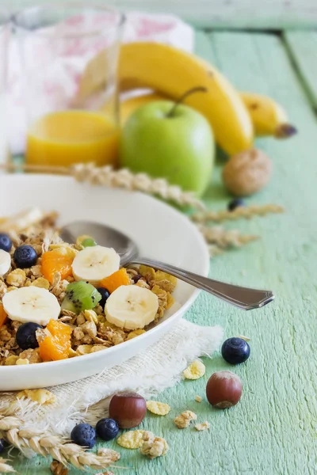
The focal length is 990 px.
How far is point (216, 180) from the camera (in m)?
0.780
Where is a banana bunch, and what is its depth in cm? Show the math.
Position in the image: (211, 104)
Opposite edges: (120, 58), (289, 135)
Span in pixels = √((289 - 120)² + (135 - 58)²) = 186 px
True span ≈ 15.3 cm
Depth = focal length × true span / span in pixels = 990 × 15.3 / 186 = 81.4 cm
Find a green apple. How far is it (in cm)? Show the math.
Position in the image: (169, 145)
Opposite edges: (127, 121), (211, 169)
Span in pixels = √((211 - 127)² + (169 - 121)²) = 97 px
True span ≈ 7.1 cm
Depth = focal length × true span / span in pixels = 990 × 7.1 / 97 = 72.5 cm
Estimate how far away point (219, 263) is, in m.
0.656
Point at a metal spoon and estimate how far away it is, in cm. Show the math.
Position in the image: (194, 279)
Opposite edges: (66, 226), (264, 305)
Span in pixels = √((264 - 66)² + (305 - 226)²) = 213 px
True span ≈ 12.3 cm
Depth = focal length × true span / span in pixels = 990 × 12.3 / 213 = 57.2 cm
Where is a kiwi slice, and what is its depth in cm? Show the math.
Position in the image: (80, 297)
Opposite edges: (62, 303), (98, 292)
Span in pixels = √((98 - 62)² + (303 - 292)²) = 38 px
True span ≈ 2.1 cm
Depth = focal length × true span / span in pixels = 990 × 2.1 / 38 = 54.7 cm
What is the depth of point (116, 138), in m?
0.757
